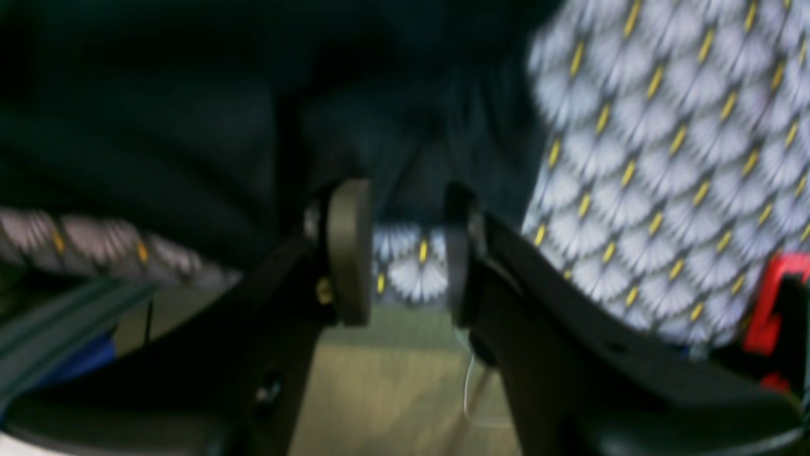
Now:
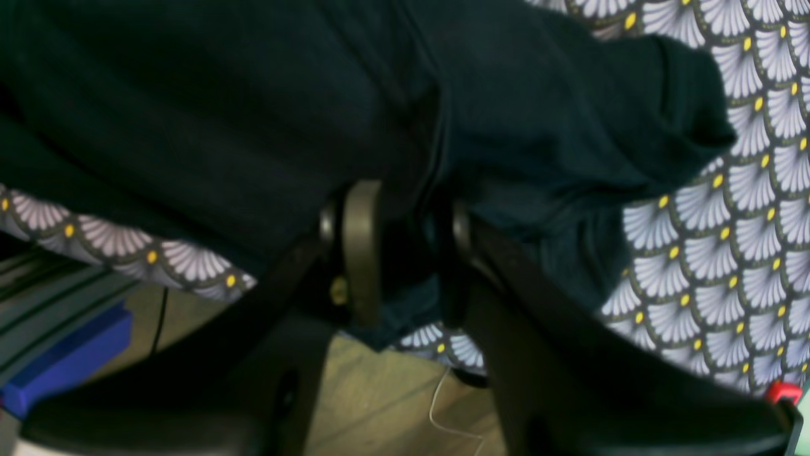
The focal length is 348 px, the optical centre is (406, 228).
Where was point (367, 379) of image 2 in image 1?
[394, 381]
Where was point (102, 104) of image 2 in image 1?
out of view
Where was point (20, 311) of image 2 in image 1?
[19, 331]
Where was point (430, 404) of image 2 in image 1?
[462, 399]
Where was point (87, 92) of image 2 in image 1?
out of view
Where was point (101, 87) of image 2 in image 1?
out of view
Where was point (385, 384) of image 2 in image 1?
[413, 384]
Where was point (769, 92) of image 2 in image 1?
out of view
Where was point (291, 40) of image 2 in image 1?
out of view
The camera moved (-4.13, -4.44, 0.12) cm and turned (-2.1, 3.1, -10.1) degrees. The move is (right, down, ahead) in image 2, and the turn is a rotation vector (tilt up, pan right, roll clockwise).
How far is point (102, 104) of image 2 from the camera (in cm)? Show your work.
Same point in image 1: out of view, so can't triangulate
Depth ≈ 13.2 cm
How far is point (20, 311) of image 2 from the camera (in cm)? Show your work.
Same point in image 1: (19, 331)
Lens distortion: too large to triangulate
Depth ≈ 24.3 cm
